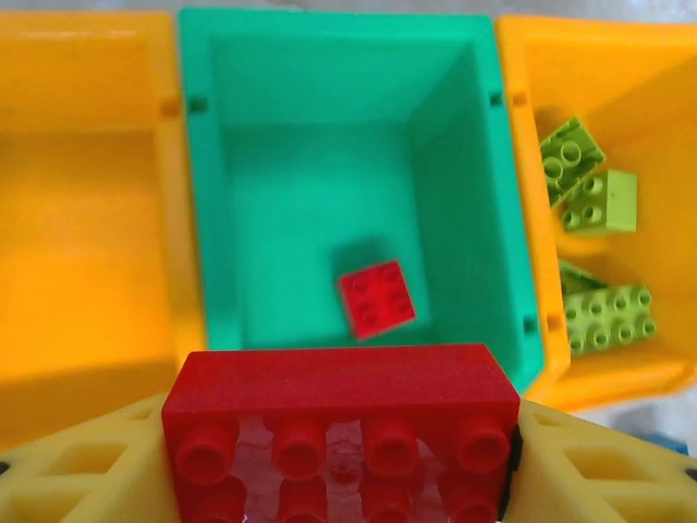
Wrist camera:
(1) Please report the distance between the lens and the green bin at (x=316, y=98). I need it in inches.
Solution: about 7.8 in
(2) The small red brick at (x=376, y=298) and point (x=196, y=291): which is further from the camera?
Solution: the small red brick at (x=376, y=298)
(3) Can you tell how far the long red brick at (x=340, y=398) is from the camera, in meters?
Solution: about 0.075 m
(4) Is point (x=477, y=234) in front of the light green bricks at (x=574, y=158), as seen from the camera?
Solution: yes
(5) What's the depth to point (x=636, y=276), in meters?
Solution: about 0.235 m
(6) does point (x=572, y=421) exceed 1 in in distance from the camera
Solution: yes
